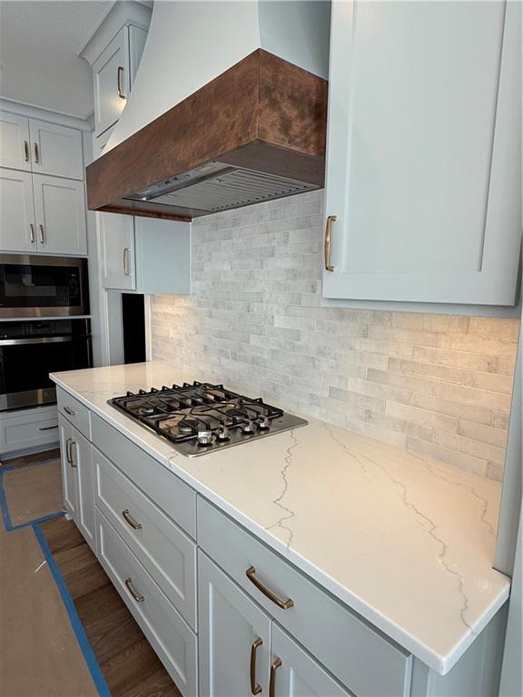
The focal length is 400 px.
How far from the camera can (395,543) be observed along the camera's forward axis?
83 centimetres

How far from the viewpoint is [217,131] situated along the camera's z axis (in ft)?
3.60

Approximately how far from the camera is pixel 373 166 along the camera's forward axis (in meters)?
0.92

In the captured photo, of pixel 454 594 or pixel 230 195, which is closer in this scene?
pixel 454 594

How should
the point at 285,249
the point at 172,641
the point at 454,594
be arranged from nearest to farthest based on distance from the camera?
the point at 454,594, the point at 172,641, the point at 285,249

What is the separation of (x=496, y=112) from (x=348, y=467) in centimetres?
91

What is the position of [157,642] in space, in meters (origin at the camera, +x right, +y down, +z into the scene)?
(-0.37, 1.04, 1.43)

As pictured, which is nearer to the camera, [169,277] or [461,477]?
[461,477]

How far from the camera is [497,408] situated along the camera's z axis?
42.4 inches

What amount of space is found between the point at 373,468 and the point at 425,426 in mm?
223

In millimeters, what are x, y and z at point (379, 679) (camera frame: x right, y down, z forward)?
(200, 564, 689)

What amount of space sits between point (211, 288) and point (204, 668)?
160cm

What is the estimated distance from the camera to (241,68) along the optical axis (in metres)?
1.03

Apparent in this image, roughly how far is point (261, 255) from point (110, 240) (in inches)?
41.9

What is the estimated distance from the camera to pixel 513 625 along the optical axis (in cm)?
72

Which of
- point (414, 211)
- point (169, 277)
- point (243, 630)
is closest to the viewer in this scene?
point (414, 211)

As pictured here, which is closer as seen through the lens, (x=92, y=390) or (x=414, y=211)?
(x=414, y=211)

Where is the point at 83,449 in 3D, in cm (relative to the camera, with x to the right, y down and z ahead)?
(-86, 49, 196)

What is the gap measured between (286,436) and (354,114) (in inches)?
38.6

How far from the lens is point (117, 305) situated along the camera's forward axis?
323 cm

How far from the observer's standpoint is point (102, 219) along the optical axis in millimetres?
2428

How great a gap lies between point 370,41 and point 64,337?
10.1 ft

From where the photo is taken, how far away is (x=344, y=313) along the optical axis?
4.80 ft
